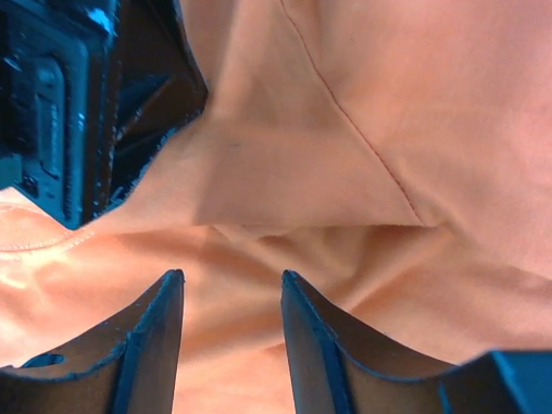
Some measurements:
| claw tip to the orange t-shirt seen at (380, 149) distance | 70 mm |
